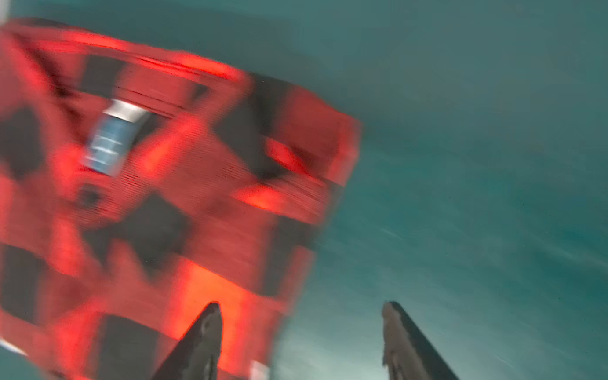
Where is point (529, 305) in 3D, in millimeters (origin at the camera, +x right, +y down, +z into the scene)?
(111, 52, 152)

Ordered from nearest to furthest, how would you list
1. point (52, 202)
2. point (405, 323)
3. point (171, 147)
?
point (405, 323) < point (171, 147) < point (52, 202)

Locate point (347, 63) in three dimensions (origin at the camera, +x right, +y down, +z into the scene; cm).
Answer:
(2.6, -7.0, 16.9)

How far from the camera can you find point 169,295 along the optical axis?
0.516ft

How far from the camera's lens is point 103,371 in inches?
6.66

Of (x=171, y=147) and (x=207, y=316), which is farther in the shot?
(x=171, y=147)

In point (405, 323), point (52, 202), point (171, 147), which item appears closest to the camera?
point (405, 323)

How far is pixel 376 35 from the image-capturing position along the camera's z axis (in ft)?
0.539

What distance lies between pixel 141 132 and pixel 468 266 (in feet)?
0.599

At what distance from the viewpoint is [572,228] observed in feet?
0.478

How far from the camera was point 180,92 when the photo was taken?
14.9 cm

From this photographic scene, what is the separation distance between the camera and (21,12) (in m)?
0.237

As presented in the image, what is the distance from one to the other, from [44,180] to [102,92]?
0.058 metres

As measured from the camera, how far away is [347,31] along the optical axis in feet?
0.552

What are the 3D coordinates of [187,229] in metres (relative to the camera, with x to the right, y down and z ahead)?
(-0.060, 0.018, 0.154)

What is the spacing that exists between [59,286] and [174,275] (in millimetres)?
75

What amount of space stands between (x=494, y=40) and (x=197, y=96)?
158 millimetres

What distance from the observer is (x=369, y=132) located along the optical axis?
0.168 metres

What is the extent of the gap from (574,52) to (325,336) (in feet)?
0.625

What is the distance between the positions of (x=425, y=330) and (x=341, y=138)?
0.107 metres

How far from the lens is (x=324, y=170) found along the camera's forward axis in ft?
0.546

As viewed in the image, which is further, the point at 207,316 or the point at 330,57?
the point at 330,57

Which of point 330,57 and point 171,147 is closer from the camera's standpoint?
point 171,147
